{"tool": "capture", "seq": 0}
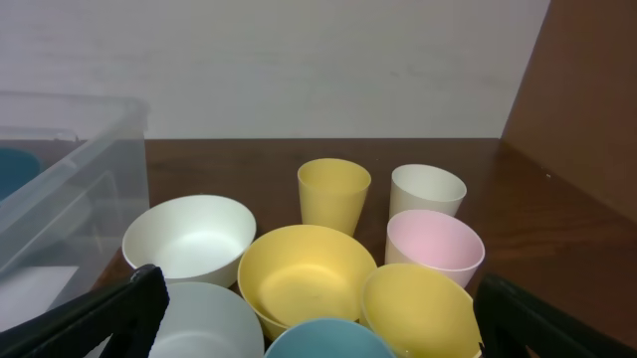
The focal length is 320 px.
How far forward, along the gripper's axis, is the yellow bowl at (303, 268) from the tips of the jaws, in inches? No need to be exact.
Approx. 8 inches
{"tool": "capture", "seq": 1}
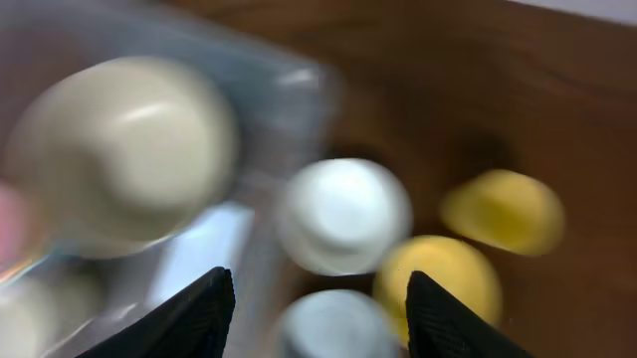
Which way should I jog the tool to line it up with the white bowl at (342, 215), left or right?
Right
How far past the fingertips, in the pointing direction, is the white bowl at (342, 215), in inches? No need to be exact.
Approx. 10 inches
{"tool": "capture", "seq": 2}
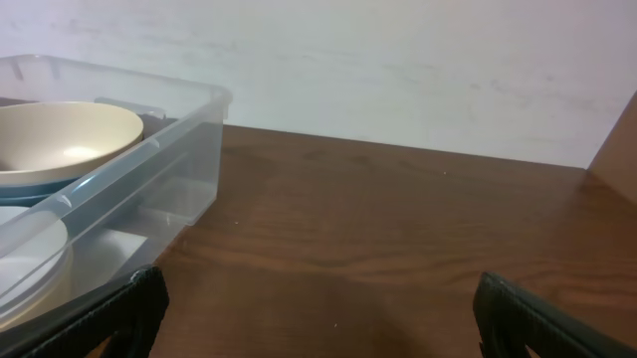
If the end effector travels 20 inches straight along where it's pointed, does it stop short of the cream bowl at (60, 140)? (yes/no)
No
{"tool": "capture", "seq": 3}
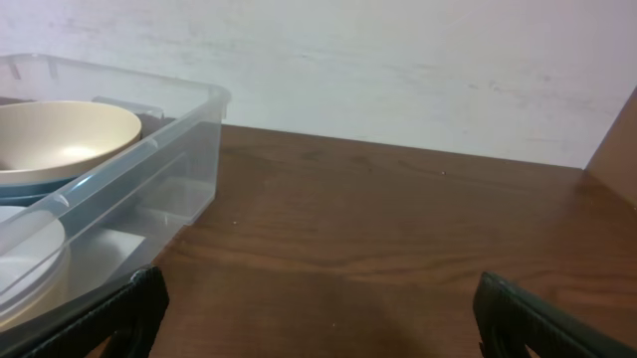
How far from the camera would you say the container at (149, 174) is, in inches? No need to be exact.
Approx. 10 inches
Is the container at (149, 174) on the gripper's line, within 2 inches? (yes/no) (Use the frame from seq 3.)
No
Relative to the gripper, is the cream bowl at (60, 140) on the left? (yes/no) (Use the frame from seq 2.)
Yes
